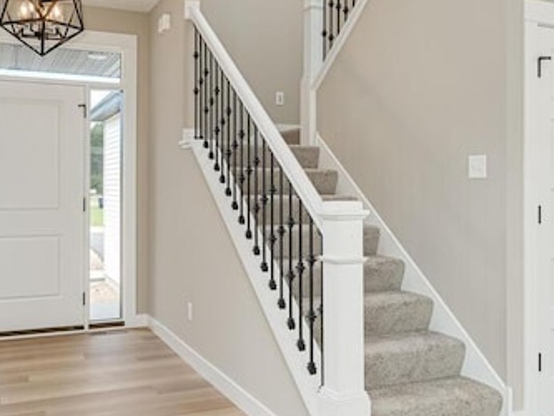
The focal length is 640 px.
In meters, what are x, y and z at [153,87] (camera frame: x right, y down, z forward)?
(-1.06, -1.04, 5.45)

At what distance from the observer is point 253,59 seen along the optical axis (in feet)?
18.3

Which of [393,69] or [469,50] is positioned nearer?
[469,50]

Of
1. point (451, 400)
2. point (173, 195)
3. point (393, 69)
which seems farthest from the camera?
point (173, 195)

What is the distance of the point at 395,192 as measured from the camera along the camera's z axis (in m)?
3.95

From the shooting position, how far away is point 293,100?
576 centimetres

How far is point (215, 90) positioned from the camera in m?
4.26

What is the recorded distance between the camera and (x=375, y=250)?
405 centimetres

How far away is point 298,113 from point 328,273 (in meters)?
3.30

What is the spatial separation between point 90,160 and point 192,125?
141 centimetres

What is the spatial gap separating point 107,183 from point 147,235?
0.62 m

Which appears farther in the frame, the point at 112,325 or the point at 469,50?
the point at 112,325

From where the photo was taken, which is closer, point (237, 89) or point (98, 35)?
point (237, 89)

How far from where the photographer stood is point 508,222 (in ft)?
10.4

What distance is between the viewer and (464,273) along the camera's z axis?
3.45m

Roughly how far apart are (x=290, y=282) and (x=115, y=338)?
8.57ft

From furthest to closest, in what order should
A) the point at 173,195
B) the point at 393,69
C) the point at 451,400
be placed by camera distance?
the point at 173,195 > the point at 393,69 > the point at 451,400

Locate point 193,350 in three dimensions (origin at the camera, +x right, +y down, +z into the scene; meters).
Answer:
(-0.57, 0.97, 4.41)

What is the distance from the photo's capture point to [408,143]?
3.81m

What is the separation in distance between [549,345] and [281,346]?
4.64 feet

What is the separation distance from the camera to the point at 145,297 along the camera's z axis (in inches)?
221

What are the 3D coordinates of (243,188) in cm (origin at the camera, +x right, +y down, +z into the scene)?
(-20, -12, 386)

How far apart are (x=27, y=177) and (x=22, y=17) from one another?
1.90m
